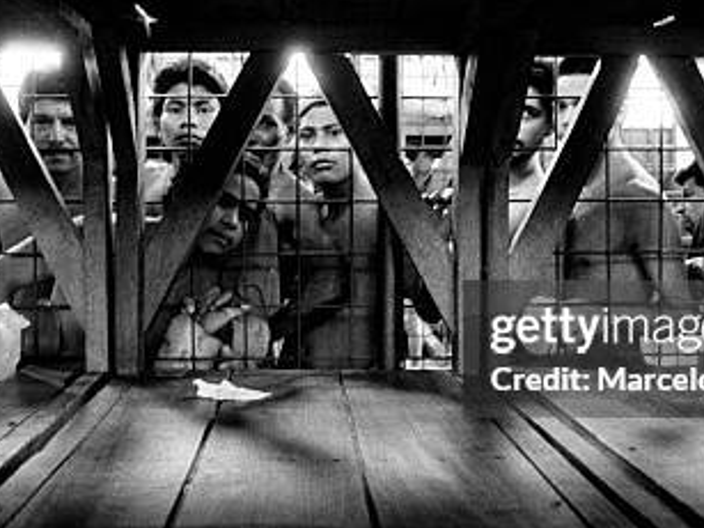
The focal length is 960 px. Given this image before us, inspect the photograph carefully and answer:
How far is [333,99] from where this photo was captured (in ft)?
14.0

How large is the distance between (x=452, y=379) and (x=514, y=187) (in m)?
1.87

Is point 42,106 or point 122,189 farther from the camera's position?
point 42,106

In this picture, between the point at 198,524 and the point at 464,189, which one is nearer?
the point at 198,524

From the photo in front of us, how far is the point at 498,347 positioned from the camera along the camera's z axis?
4.37m

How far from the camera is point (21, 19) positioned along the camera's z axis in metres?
4.11

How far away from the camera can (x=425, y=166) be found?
6.65 metres

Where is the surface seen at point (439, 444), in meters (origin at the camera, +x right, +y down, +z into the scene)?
(0.30, 0.61, 3.31)

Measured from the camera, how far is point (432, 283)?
437 centimetres

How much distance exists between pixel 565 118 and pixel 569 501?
15.4ft

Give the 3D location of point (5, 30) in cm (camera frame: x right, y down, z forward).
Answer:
(-154, -104, 418)

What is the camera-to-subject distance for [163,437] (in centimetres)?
338

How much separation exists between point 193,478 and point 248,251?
2626mm

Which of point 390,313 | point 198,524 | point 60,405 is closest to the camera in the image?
point 198,524

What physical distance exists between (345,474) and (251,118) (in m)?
1.87

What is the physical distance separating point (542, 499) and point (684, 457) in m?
0.67

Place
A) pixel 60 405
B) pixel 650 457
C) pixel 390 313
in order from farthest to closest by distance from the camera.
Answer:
1. pixel 390 313
2. pixel 60 405
3. pixel 650 457

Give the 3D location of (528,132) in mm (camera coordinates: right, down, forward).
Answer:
(1124, -840, 6056)

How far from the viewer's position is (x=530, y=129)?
239 inches

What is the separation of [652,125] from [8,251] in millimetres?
4682

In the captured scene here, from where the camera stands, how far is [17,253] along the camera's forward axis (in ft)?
17.6

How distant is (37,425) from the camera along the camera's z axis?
343 cm

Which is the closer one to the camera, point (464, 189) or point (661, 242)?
point (464, 189)
